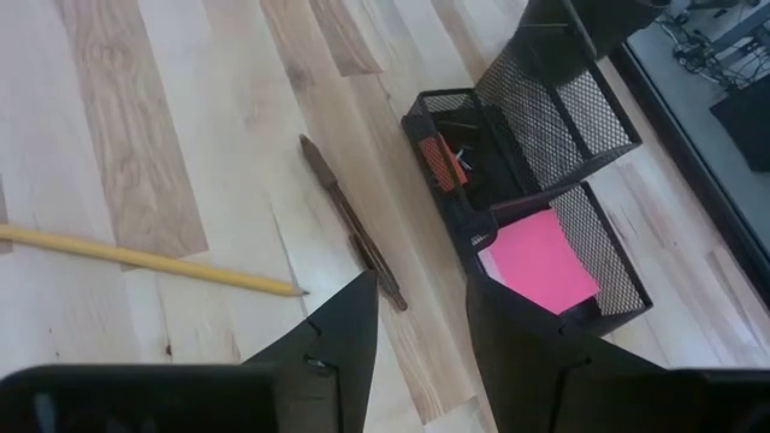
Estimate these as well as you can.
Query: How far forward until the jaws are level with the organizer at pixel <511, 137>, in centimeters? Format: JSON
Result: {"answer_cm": 21}
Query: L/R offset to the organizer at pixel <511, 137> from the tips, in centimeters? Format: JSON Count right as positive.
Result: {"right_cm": 8}
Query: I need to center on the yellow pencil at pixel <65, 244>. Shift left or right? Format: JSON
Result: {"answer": "left"}
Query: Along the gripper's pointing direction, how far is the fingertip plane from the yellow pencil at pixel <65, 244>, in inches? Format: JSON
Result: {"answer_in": 4}
